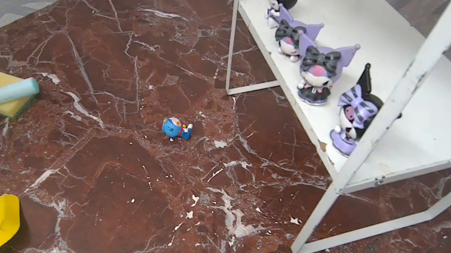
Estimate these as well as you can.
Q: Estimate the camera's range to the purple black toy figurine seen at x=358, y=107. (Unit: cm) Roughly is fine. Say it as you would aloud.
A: Twenty-three centimetres.
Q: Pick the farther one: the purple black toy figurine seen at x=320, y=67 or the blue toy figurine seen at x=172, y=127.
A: The blue toy figurine.
